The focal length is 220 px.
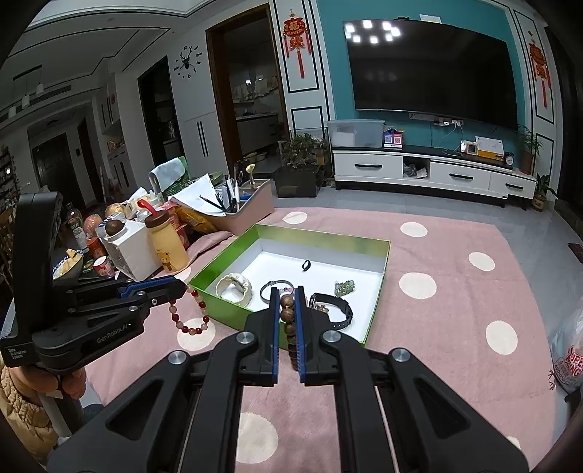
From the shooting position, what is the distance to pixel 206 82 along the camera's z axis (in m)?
2.174

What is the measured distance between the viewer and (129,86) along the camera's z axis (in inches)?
92.81

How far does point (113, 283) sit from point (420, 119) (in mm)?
2238

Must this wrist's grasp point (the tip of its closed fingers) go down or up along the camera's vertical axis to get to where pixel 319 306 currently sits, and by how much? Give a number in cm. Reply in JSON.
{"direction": "down", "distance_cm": 7.0}

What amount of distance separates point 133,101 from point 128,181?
4.661 ft

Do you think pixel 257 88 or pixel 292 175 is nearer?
pixel 292 175

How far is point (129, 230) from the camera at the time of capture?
1.493 ft

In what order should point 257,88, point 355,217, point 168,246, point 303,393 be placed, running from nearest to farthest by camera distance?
1. point 303,393
2. point 168,246
3. point 355,217
4. point 257,88

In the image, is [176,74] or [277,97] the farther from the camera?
[277,97]

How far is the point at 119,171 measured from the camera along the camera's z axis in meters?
3.138

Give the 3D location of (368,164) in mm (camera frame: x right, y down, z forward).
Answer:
(662, -599, 1714)

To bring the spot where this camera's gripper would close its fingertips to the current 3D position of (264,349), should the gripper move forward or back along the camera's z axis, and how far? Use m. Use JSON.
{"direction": "back", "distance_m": 0.056}

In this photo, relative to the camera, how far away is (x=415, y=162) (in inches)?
64.15

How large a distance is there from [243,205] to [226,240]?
0.104m

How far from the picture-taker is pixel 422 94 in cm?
139.1

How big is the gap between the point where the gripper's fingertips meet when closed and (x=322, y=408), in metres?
0.186

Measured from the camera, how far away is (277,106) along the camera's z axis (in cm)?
367.3

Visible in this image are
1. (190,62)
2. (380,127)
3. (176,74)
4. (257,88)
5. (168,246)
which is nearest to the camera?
(168,246)

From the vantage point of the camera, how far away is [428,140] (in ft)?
5.367

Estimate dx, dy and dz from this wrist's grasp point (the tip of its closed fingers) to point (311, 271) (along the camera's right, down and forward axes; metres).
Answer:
(0.044, 0.030, 0.297)

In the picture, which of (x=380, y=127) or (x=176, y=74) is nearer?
(x=380, y=127)

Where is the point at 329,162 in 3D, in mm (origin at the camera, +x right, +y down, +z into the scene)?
(385, -703, 2019)

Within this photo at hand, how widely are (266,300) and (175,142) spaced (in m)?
4.330

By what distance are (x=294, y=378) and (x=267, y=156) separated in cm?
386.4

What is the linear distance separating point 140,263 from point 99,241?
0.293 meters

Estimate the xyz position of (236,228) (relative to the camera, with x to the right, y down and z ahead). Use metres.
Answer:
(-0.135, -0.021, 0.577)

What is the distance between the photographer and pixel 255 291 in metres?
0.396
